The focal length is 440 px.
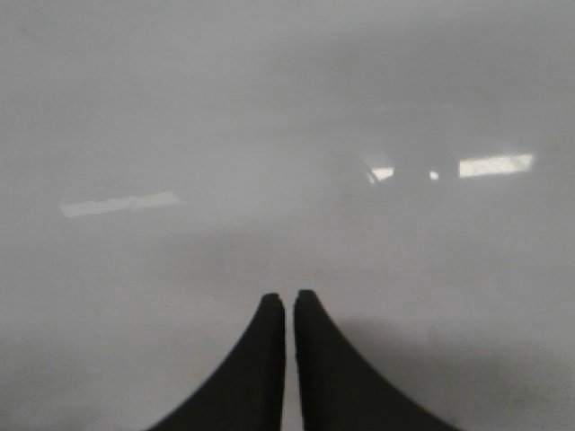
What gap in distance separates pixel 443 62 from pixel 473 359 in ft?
0.350

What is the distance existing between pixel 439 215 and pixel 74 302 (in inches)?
6.94

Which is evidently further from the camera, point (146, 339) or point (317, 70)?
point (146, 339)

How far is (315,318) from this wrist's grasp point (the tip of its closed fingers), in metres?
0.021

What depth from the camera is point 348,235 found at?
169mm

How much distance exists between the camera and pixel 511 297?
155 mm

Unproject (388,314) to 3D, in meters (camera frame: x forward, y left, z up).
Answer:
(0.170, -0.038, -0.042)

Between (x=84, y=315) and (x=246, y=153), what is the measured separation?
0.120 metres

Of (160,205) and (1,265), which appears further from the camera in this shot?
(1,265)

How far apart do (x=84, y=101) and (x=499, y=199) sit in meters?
0.173

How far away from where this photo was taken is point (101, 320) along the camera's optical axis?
0.704 ft

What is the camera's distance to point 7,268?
22.7 centimetres

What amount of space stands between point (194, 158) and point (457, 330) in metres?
0.123

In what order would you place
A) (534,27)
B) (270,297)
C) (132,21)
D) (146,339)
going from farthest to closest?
(146,339) → (132,21) → (534,27) → (270,297)

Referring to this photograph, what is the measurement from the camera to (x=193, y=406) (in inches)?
2.66

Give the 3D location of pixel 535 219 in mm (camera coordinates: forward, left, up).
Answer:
(148, -81, -4)

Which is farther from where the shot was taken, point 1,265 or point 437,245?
point 1,265

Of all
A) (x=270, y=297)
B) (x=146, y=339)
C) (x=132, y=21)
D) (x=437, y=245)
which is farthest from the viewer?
(x=146, y=339)

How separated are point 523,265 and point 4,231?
0.234 metres

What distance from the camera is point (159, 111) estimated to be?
185 millimetres

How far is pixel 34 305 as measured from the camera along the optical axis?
226 millimetres

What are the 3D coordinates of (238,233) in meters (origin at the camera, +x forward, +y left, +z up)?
(0.183, 0.022, -0.011)

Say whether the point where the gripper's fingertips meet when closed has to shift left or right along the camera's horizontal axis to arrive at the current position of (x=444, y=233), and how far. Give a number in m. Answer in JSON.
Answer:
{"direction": "right", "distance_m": 0.054}

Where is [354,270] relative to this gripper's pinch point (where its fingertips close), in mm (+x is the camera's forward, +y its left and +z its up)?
(54, -24, 7)

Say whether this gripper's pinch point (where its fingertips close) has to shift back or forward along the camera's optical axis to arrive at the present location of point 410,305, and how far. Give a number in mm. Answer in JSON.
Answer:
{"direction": "forward", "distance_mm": 49}

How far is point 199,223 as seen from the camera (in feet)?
0.618

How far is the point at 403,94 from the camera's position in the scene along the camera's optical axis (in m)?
0.154
